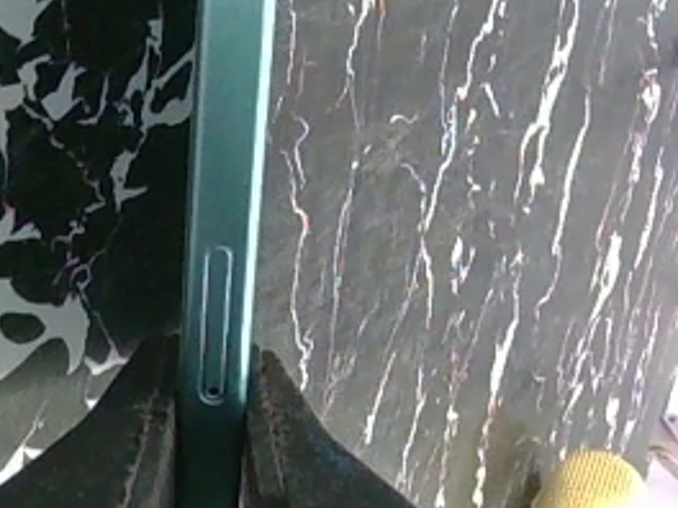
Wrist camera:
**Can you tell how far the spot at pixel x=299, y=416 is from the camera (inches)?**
4.4 in.

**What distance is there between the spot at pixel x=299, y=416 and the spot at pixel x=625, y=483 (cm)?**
38.3 cm.

